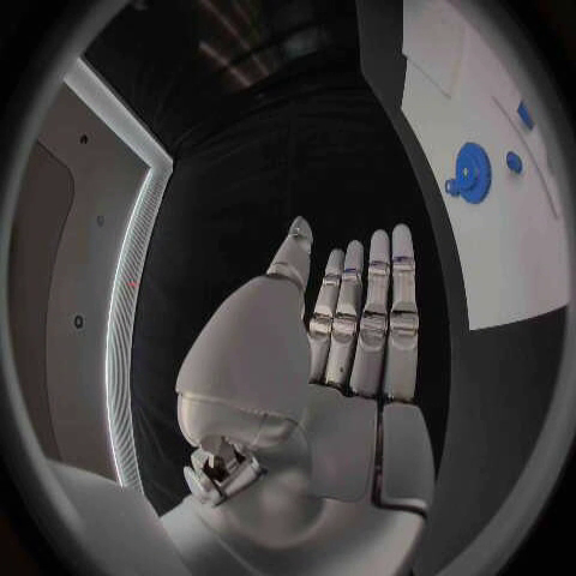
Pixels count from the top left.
Operator: Where along the depth axis is pixel [185, 285], counting from the camera?
Robot: 34.0 inches
Operator: Checking: how far is pixel [316, 256] from my camera right now?
Robot: 26.0 inches
Operator: Using depth, how far is pixel [185, 285] from pixel [245, 190]?
Robot: 22.6 inches
Operator: Does pixel [245, 190] lie beyond 80 inches of the camera? Write 1 for yes and 0 for no.
Robot: 0
Operator: Is pixel [163, 369] nearer than 20 inches to the camera or not? Write 1 for yes and 0 for no.
Robot: 0
Operator: Distance of pixel [388, 154] from the lens?
Robot: 25.7 inches
